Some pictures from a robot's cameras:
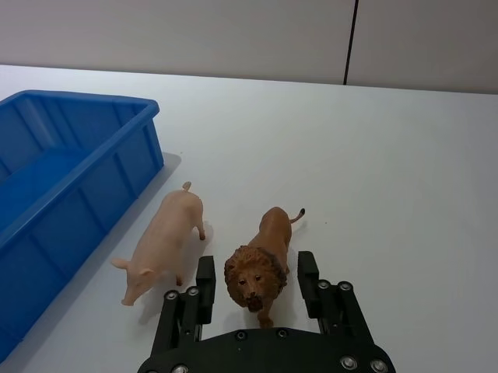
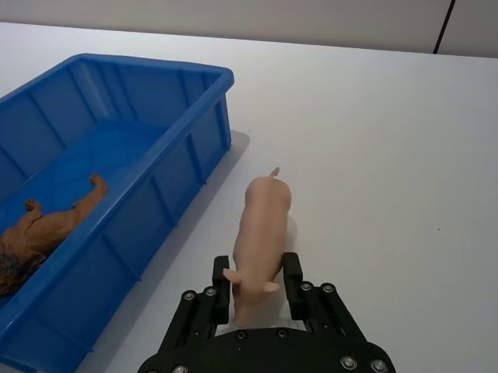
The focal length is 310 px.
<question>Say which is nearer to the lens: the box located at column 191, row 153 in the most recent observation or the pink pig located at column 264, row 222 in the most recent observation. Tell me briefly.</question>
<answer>The pink pig is the nearer one.</answer>
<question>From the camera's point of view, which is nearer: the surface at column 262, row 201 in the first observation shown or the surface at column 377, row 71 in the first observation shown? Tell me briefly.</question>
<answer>The surface at column 262, row 201 in the first observation shown sits closer.</answer>
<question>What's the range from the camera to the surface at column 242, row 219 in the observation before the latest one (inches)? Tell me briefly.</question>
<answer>Roughly 10.9 inches.</answer>
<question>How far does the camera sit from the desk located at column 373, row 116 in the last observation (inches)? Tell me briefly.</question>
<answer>Somewhere near 12.3 inches.</answer>
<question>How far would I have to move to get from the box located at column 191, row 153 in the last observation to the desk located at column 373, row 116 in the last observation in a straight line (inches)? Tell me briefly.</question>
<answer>Approximately 7.7 inches.</answer>
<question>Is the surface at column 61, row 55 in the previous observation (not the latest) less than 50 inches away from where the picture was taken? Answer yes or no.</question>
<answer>Yes.</answer>
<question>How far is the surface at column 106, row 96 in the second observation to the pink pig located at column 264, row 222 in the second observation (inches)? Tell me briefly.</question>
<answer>~9.7 inches</answer>
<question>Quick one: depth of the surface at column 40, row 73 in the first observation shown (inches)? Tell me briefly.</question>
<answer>Roughly 22.8 inches from the viewpoint.</answer>
